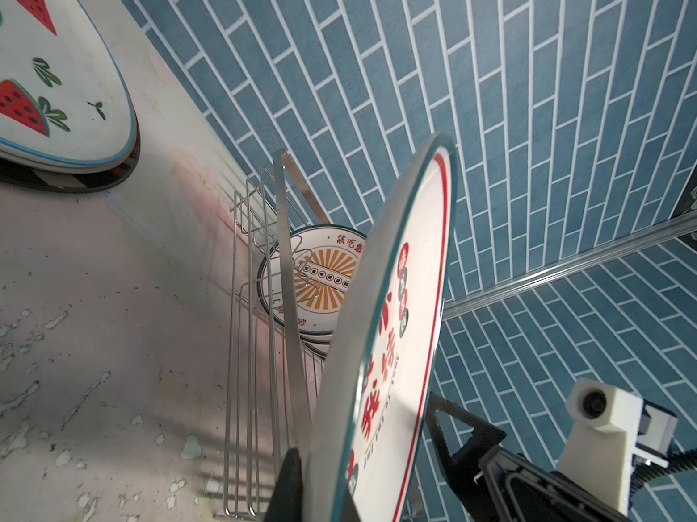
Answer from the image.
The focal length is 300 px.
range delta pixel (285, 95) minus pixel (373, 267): 44cm
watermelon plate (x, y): (7, 78)
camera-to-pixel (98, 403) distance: 17cm
